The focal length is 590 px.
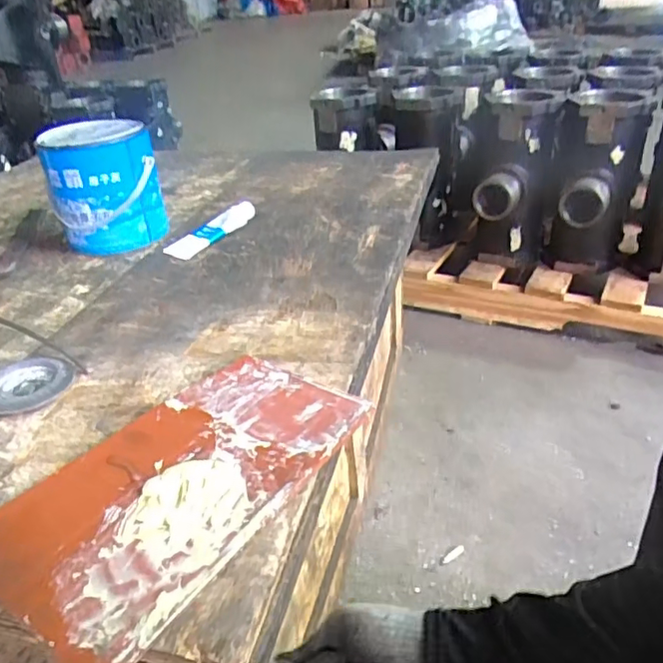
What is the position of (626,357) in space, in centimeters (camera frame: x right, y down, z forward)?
(67.3, 6.1, 136.0)

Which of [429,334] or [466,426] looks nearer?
[466,426]

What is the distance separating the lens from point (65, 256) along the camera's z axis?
87.3cm

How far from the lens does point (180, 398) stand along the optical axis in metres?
0.545

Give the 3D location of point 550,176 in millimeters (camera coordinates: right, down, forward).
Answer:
(520, -368, 1424)

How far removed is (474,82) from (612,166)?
55.9 centimetres

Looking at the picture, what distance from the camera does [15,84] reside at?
206.8cm

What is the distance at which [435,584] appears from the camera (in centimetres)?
93.4

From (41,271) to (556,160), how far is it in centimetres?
112.3

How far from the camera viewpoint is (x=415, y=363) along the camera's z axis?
1405mm

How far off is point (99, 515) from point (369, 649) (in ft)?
0.715

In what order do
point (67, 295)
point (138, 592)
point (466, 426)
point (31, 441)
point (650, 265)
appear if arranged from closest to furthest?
point (138, 592) → point (31, 441) → point (67, 295) → point (466, 426) → point (650, 265)

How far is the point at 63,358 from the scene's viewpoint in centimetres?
61.6

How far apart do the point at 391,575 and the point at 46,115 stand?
2035 mm

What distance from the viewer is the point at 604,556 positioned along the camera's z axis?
95.4 centimetres

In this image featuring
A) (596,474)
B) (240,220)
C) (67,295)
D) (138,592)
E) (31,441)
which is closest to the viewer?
(138,592)

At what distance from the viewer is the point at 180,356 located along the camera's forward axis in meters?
0.621

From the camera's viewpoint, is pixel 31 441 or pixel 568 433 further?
pixel 568 433

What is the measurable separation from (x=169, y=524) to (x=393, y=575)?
2.094 ft

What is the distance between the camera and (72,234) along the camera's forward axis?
2.812 feet

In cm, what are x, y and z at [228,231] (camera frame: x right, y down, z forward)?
(-15.3, -14.8, 87.8)

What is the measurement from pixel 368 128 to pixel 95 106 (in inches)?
40.61

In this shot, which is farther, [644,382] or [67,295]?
[644,382]
